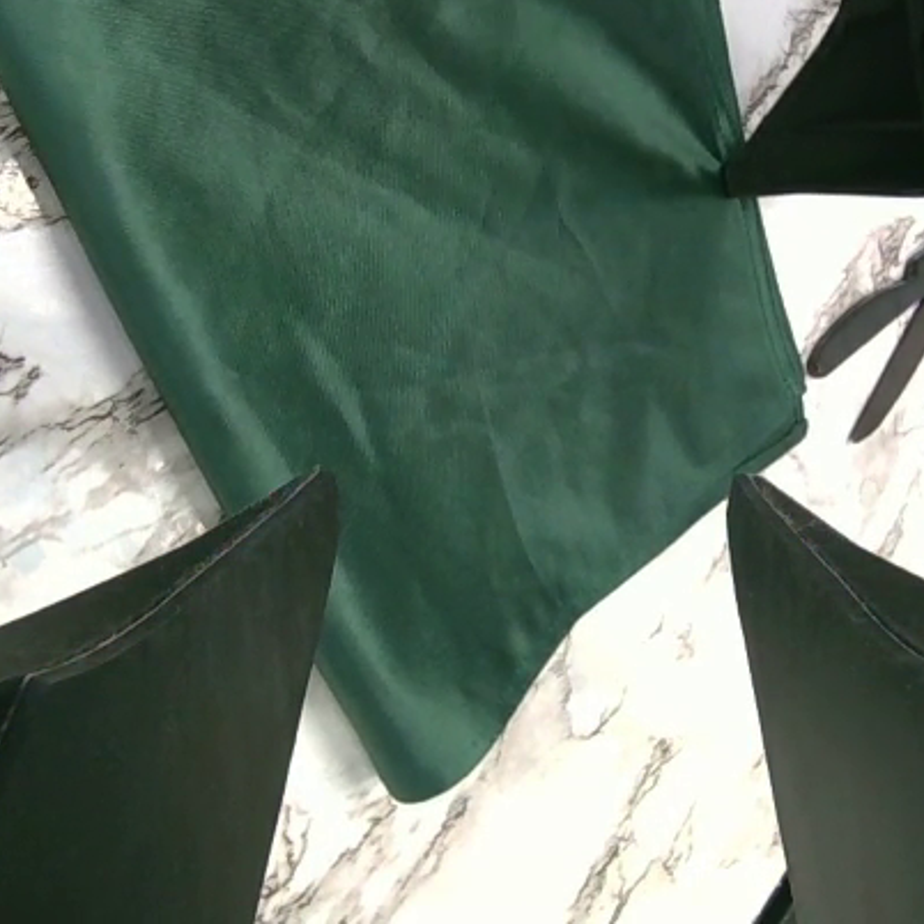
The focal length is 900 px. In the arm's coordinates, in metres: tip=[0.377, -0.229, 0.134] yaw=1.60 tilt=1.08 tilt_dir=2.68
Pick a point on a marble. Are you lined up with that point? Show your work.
Marble: pixel (8, 463)
Going straight down, the gripper lands at: (261, 462)
Error right in the picture ~ -0.057 m
Error up in the picture ~ 0.002 m
Picture right, in the arm's axes = (cos(yaw), sin(yaw)) = (cos(1.60), sin(1.60)) = (-0.029, 1.000)
Picture up, in the arm's axes = (-sin(yaw), cos(yaw)) = (-1.000, -0.029)
Move = error right * picture right + error up * picture up = -0.057 * (-0.029, 1.000) + 0.002 * (-1.000, -0.029) = (0.000, -0.057) m
Target = tip + move = (0.377, -0.229) + (0.000, -0.057) = (0.377, -0.286) m
Length of the move = sqrt(0.000**2 + (-0.057)**2) = 0.057 m
Lined up (within 0.02 m)? 0.057 >= 0.02, so no
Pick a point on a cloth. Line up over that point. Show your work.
Cloth: pixel (371, 95)
Going straight down, the gripper lands at: (261, 462)
Error right in the picture ~ 0.030 m
Error up in the picture ~ 0.101 m
Picture right, in the arm's axes = (cos(yaw), sin(yaw)) = (cos(1.60), sin(1.60)) = (-0.029, 1.000)
Picture up, in the arm's axes = (-sin(yaw), cos(yaw)) = (-1.000, -0.029)
Move = error right * picture right + error up * picture up = 0.030 * (-0.029, 1.000) + 0.101 * (-1.000, -0.029) = (-0.102, 0.027) m
Target = tip + move = (0.377, -0.229) + (-0.102, 0.027) = (0.275, -0.202) m
Length of the move = sqrt((-0.102)**2 + 0.027**2) = 0.106 m
Lined up before the move (within 0.02 m)? 0.106 >= 0.02, so no
